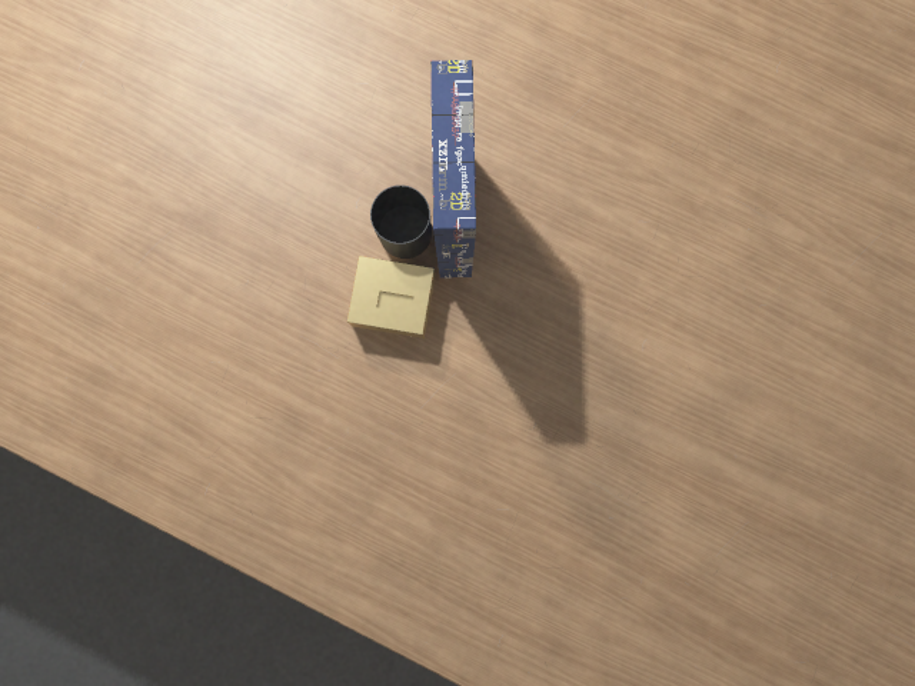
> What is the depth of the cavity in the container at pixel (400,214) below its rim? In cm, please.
7.4
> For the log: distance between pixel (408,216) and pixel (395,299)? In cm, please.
10.4
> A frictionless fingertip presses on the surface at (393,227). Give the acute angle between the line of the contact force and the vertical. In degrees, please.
0
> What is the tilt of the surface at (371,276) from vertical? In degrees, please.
90
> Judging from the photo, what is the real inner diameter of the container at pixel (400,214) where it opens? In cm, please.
6.0
